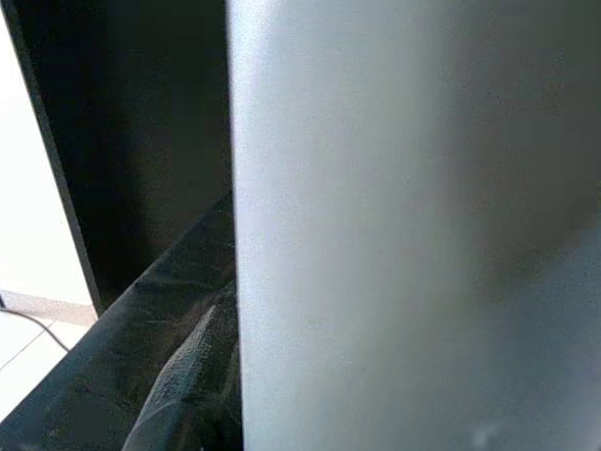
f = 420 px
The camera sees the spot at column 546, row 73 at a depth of 45 mm.
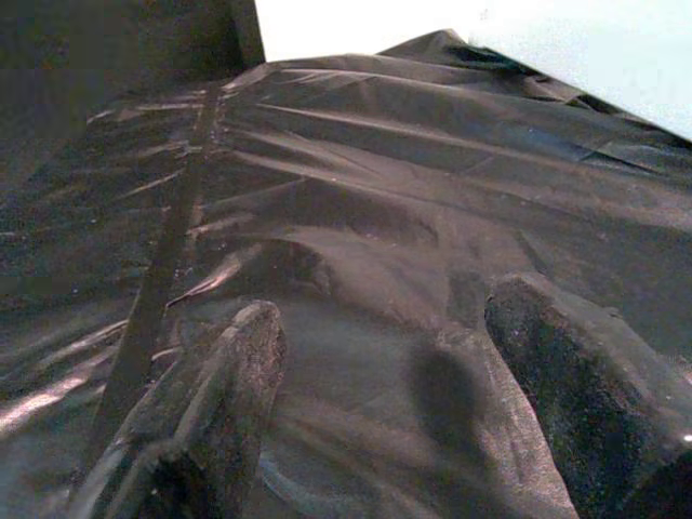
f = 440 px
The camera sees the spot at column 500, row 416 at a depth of 123 mm.
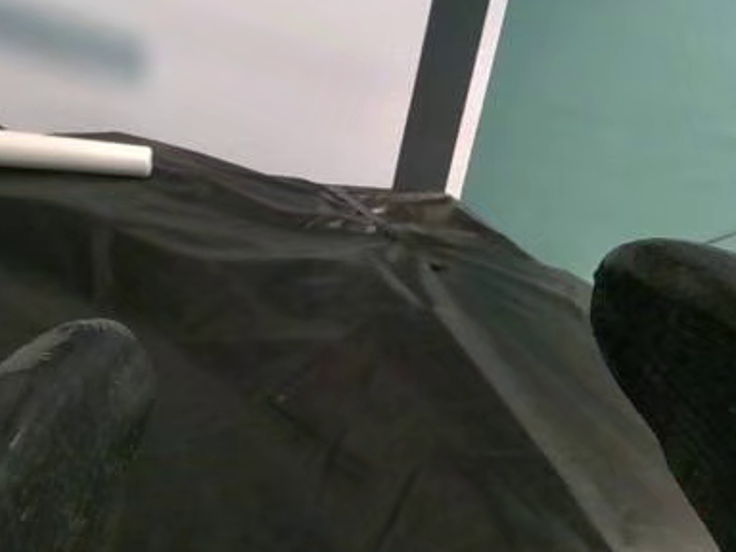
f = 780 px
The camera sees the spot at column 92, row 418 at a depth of 81 mm.
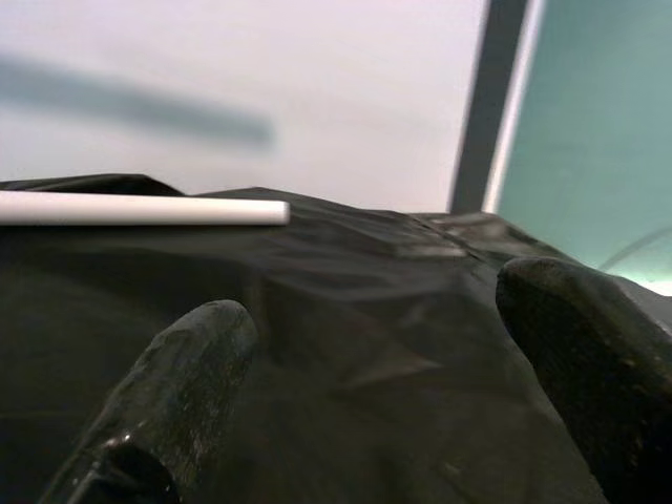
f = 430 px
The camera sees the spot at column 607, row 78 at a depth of 824 mm.
